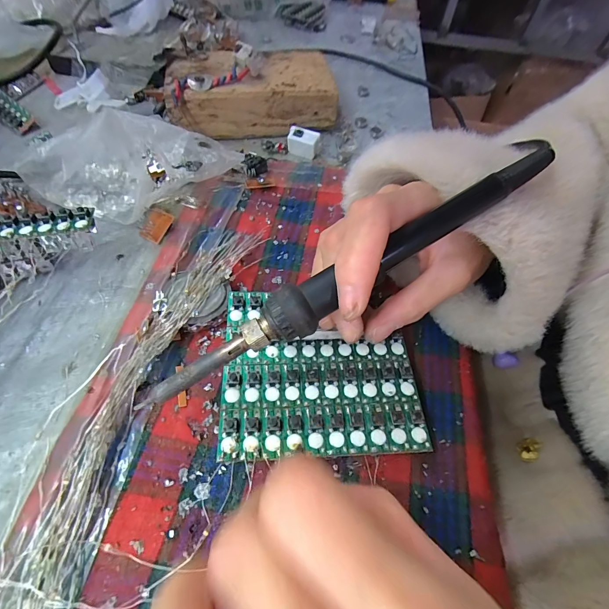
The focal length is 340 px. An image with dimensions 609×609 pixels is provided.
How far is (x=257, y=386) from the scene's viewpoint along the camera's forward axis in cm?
16.3

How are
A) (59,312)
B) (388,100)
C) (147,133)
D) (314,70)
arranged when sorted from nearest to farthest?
(59,312)
(147,133)
(314,70)
(388,100)

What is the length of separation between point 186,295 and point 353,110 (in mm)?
274

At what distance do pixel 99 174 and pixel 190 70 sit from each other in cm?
12.3

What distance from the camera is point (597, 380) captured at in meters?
0.166

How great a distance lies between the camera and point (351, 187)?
22.0 cm

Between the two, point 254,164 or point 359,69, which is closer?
point 254,164

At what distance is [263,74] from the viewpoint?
28.9 cm

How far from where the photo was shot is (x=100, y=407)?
0.536ft

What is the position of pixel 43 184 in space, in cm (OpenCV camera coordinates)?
(-18.8, -8.6, 24.2)

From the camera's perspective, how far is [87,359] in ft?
0.600

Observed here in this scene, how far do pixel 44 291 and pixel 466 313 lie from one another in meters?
0.246

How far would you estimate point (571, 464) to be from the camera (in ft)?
0.703

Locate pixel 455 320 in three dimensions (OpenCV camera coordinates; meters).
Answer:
(0.082, 0.009, 0.184)

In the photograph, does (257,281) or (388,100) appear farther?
(388,100)

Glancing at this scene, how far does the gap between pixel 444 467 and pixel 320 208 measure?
0.188 meters

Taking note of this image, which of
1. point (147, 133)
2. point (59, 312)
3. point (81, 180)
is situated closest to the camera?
point (59, 312)

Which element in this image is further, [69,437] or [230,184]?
[230,184]

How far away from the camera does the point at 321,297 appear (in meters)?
0.141

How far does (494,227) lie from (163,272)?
182 mm

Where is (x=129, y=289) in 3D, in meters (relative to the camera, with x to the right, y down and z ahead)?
(-0.109, -0.009, 0.210)

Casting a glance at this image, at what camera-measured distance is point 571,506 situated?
0.202 meters

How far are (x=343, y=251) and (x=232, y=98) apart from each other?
0.222 metres
